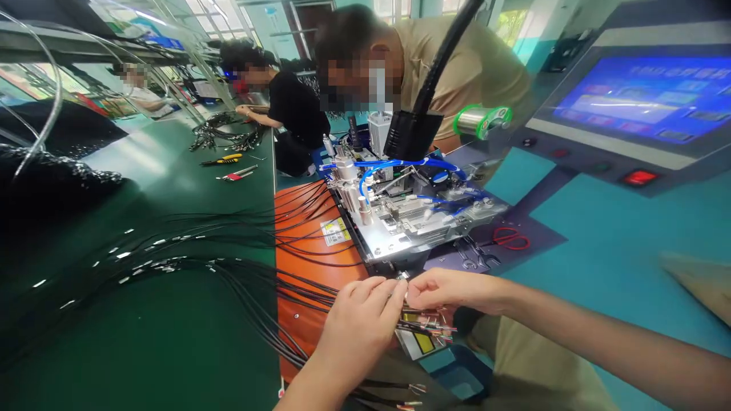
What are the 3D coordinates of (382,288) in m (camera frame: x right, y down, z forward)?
(0.018, 0.131, 0.221)

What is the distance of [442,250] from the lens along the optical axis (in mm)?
455

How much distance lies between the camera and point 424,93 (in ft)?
0.460

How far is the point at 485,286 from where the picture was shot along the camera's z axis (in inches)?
7.82

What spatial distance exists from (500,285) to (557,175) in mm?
328

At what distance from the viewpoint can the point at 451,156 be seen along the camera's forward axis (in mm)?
399

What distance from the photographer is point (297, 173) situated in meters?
1.888

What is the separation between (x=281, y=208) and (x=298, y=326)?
327 millimetres

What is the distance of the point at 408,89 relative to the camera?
0.554m

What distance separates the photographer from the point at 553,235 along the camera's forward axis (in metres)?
0.466

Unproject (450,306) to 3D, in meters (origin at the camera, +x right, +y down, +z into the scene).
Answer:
(0.106, 0.171, 0.235)

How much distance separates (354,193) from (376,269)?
0.180 meters

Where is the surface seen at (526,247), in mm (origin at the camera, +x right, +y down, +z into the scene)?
(400, 136, 458)

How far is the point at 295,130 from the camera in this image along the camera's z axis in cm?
131.8

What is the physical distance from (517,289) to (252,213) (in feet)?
1.781

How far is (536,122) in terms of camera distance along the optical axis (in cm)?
32.0

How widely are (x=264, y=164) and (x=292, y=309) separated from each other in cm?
68.5
